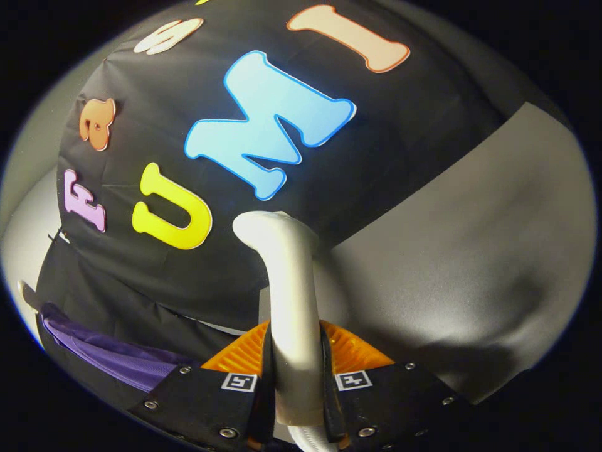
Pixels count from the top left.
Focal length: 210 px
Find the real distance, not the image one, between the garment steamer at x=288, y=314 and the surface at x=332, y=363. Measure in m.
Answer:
0.043 m
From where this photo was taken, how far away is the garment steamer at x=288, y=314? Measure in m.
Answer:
0.109 m
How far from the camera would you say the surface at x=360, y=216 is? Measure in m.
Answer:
0.544 m
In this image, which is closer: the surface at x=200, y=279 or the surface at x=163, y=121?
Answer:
The surface at x=163, y=121
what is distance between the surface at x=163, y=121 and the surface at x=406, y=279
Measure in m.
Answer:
0.600 m
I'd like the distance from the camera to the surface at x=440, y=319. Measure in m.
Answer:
0.103 m
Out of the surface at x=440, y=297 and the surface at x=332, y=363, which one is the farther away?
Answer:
The surface at x=440, y=297
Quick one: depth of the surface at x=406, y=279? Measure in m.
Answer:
0.141 m
